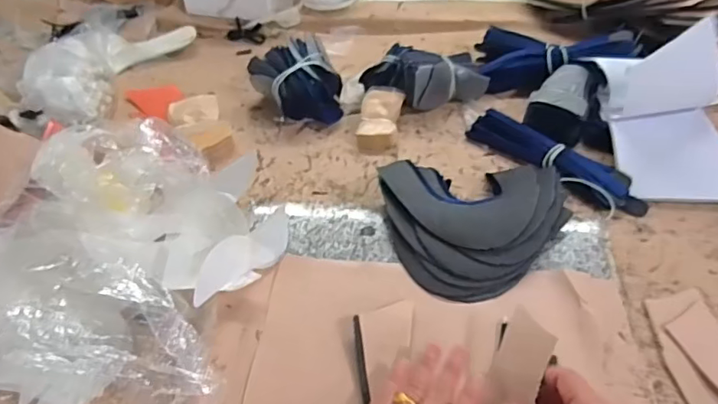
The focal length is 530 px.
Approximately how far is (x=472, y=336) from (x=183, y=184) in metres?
0.330

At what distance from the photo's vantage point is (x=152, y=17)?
885mm

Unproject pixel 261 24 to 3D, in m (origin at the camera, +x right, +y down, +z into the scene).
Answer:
(-0.161, -0.292, 0.870)

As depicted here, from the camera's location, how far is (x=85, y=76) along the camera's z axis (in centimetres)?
73.5

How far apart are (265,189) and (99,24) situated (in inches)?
18.59

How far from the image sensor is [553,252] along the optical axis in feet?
1.797

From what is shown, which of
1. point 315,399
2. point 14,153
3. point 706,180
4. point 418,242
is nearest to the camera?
point 315,399

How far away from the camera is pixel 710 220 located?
0.584 metres

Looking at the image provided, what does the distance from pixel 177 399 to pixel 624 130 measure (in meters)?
0.570

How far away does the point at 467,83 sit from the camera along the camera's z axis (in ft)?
2.363

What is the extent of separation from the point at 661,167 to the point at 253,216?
18.49 inches

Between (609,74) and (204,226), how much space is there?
520 mm

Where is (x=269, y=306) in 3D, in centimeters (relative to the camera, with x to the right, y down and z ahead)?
(-8.7, 10.1, 51.1)

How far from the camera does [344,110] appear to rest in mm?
751

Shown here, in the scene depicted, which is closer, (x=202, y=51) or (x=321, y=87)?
(x=321, y=87)

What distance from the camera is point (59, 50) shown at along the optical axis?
74.1 centimetres

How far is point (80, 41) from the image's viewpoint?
749 mm

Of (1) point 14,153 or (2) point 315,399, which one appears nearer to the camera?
(2) point 315,399

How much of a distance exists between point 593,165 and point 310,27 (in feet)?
1.621

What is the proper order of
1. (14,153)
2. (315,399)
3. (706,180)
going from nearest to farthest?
1. (315,399)
2. (706,180)
3. (14,153)

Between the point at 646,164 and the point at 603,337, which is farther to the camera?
the point at 646,164

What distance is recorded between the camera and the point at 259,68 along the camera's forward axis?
71.9cm

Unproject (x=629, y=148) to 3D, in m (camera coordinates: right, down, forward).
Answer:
(0.321, -0.064, 0.626)
